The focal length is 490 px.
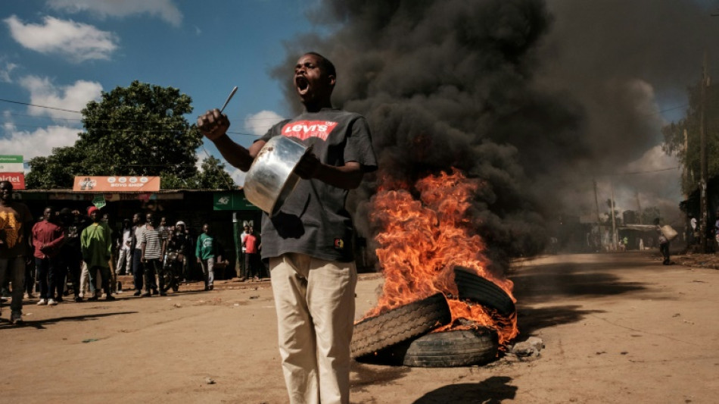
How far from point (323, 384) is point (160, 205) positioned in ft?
61.3

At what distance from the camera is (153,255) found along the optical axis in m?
11.3

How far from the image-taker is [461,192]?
21.1ft

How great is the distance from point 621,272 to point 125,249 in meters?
15.2

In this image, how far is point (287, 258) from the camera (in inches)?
93.4

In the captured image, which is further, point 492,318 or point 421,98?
point 421,98

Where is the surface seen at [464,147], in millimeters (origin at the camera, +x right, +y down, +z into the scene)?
(1447, -752, 6816)

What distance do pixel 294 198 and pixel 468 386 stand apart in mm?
2225

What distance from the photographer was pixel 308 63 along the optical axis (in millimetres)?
2572

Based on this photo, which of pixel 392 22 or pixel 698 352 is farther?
pixel 392 22

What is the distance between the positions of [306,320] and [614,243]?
59553 mm

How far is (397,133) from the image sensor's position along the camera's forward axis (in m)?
6.86

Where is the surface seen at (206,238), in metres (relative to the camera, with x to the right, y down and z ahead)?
(-4.19, 1.00, 13.55)

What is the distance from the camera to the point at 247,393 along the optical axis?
3689 mm

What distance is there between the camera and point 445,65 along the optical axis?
25.9 feet

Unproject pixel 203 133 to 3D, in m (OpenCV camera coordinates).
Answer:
(-0.72, -0.32, 2.27)

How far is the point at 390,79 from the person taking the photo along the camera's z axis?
306 inches

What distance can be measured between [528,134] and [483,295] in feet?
14.8

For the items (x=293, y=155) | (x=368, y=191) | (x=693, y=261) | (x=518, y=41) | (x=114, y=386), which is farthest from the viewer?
(x=693, y=261)

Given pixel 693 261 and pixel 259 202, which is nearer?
pixel 259 202

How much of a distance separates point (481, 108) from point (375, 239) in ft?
9.92

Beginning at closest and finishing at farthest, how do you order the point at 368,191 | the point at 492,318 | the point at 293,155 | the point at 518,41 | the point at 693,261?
the point at 293,155
the point at 492,318
the point at 368,191
the point at 518,41
the point at 693,261

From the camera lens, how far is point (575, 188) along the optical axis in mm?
9609
